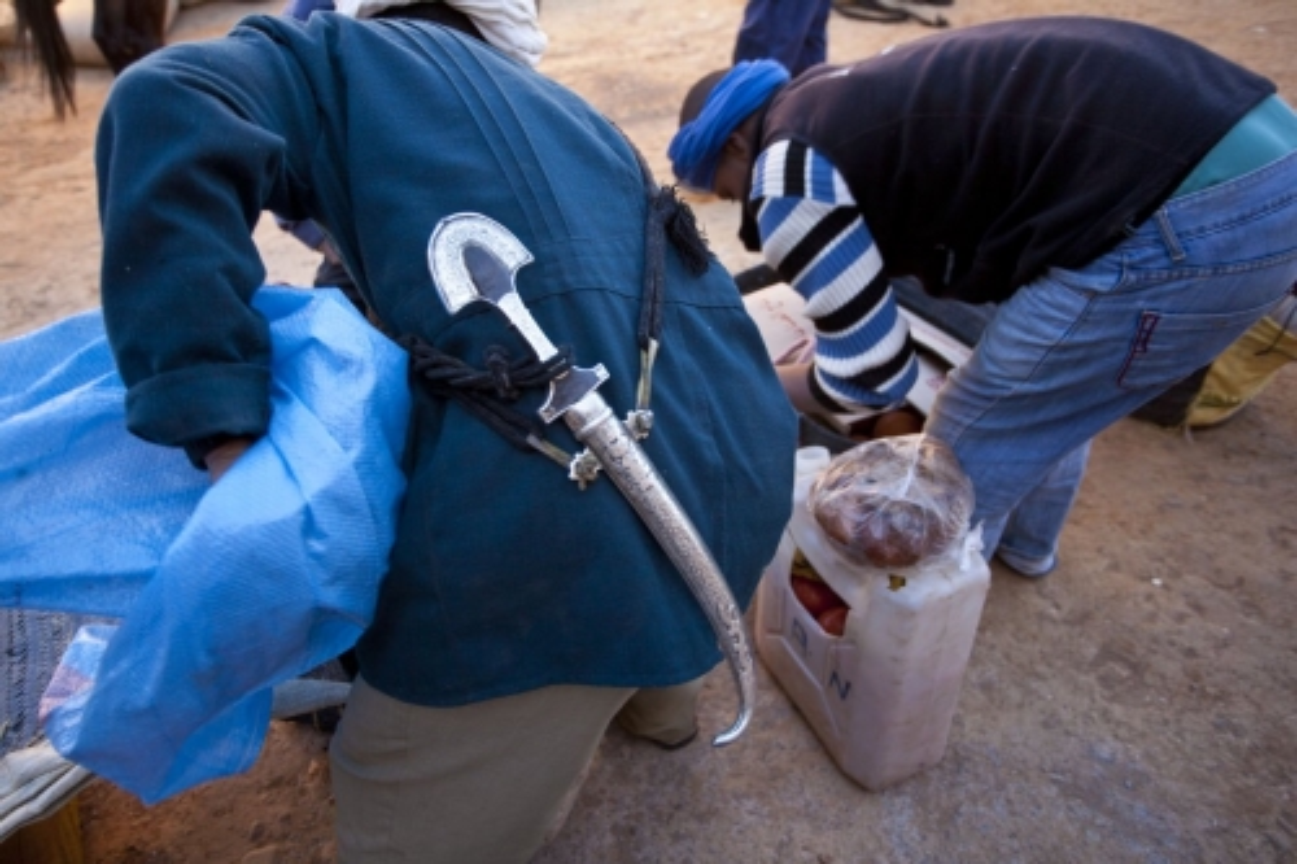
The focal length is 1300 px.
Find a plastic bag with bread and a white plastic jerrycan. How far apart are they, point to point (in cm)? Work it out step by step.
Plastic bag with bread: at (893, 502), depth ~ 147.2 cm
White plastic jerrycan: at (875, 644), depth ~ 153.5 cm
Gap in the image plane ~ 17.2 cm
Depth gap = 153.5 - 147.2 = 6.3 cm
Straight-line distance = sqrt(gap in the image plane**2 + depth gap**2) = sqrt(17.2**2 + 6.3**2) = 18.3 cm
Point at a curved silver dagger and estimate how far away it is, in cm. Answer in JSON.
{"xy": [595, 426], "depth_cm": 103.6}
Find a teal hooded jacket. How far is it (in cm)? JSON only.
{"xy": [382, 208], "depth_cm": 106.5}
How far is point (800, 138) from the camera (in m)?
1.566
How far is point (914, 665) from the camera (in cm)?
153.6
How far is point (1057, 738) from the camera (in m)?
1.755
